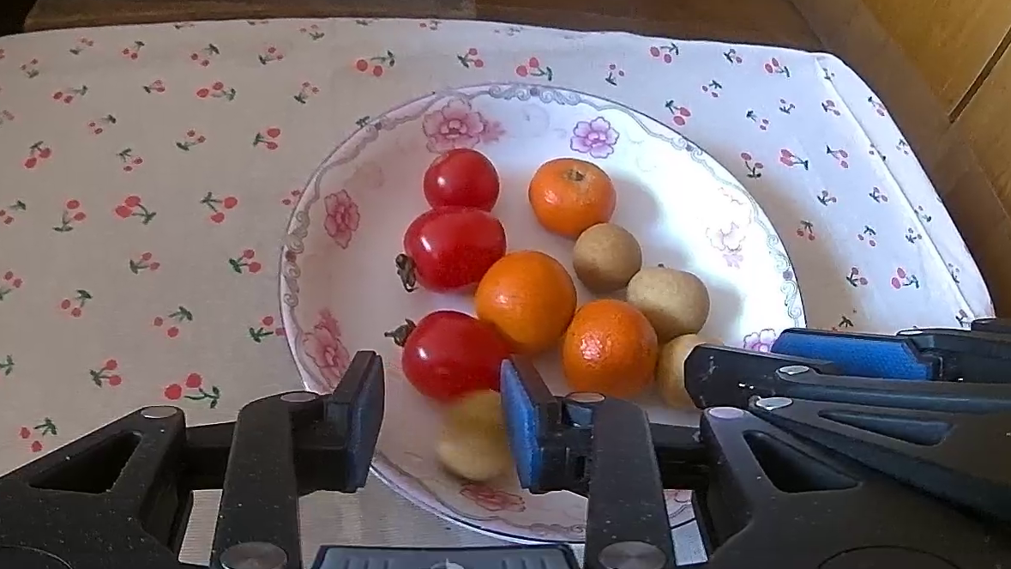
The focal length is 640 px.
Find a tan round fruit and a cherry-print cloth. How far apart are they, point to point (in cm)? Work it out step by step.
Tan round fruit: pixel (608, 257), depth ≈ 22.5 cm
Cherry-print cloth: pixel (55, 254), depth ≈ 22.4 cm
Gap across the image ≈ 21.5 cm
Depth gap = 22.5 - 22.4 = 0.1 cm
Straight-line distance = sqrt(gap across the image^2 + depth gap^2) = sqrt(21.5^2 + 0.1^2) = 21.5 cm
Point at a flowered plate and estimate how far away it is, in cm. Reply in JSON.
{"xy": [694, 219], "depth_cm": 25.2}
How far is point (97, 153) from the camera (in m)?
0.261
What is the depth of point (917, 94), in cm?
67.0
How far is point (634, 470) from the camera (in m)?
0.079
